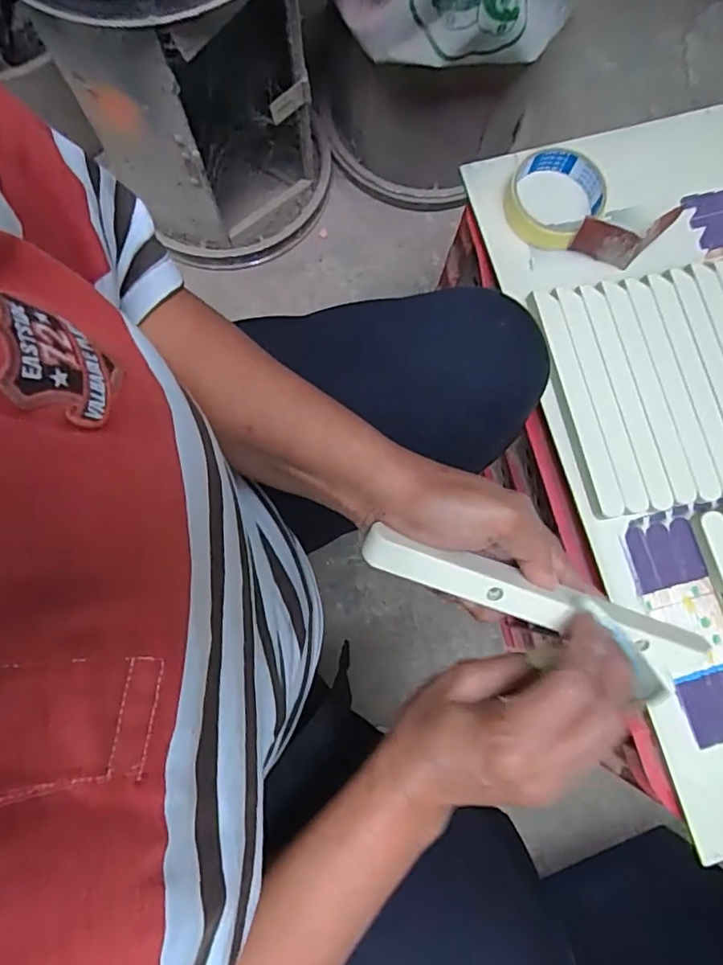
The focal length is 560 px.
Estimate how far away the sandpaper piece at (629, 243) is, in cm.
47.3
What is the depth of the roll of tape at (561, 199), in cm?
49.6
